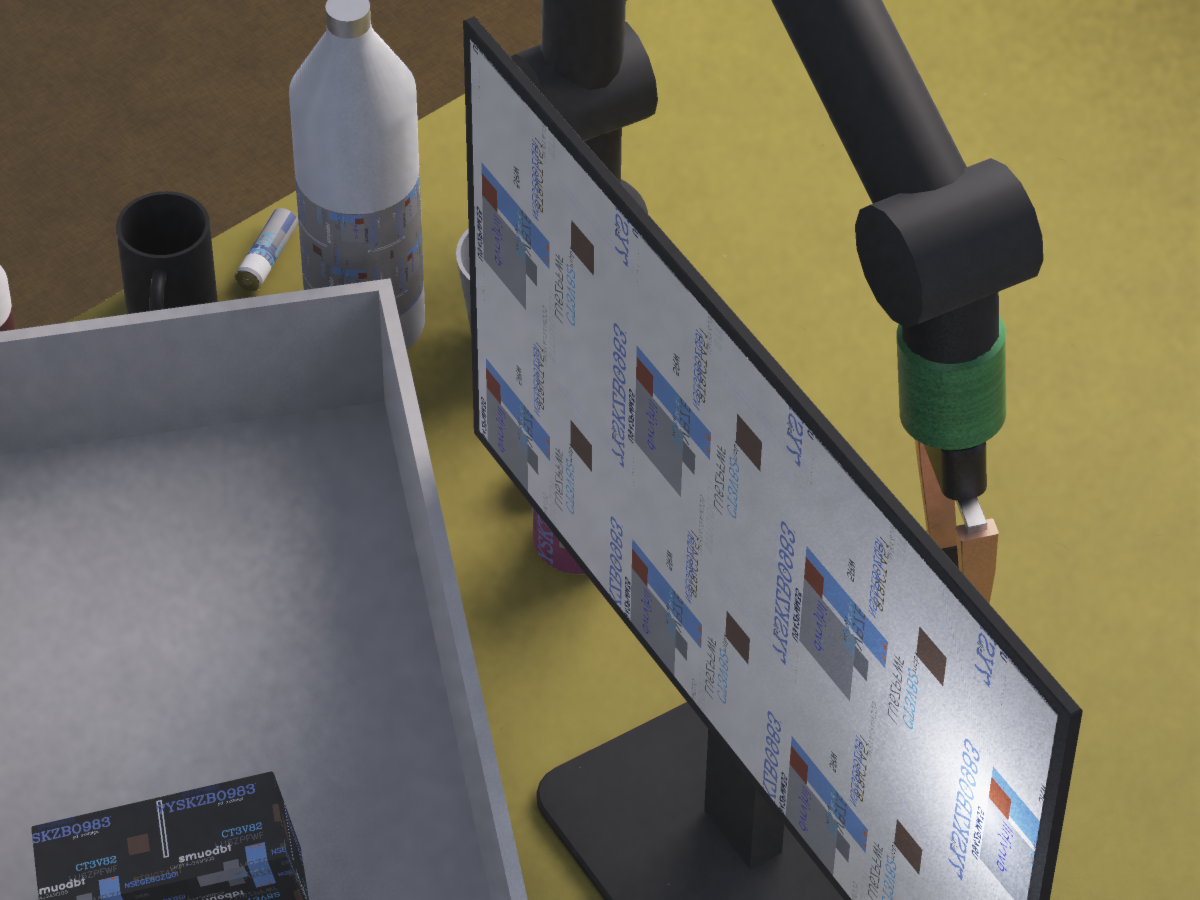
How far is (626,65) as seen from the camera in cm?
268.1

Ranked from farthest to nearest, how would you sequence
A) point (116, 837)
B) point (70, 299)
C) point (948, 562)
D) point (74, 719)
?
1. point (70, 299)
2. point (74, 719)
3. point (116, 837)
4. point (948, 562)

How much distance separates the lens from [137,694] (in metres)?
2.55

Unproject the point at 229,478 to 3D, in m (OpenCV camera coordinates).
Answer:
(-0.263, 0.020, 2.678)

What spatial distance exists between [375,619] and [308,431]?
18.0cm

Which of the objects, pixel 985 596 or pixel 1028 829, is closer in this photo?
pixel 1028 829

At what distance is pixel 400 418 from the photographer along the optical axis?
102.77 inches

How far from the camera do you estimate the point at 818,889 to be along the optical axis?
2444mm

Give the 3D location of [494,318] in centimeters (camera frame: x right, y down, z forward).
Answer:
(-6.8, -8.5, 242.3)

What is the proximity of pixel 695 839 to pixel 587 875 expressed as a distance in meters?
0.07

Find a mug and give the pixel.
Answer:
(165, 252)

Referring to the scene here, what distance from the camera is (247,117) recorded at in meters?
4.03

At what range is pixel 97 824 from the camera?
92.73 inches

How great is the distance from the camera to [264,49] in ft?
13.45

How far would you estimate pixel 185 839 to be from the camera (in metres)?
2.34

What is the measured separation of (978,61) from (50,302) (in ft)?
4.07

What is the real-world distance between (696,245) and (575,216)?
1.998 ft

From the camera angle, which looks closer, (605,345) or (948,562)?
(948,562)
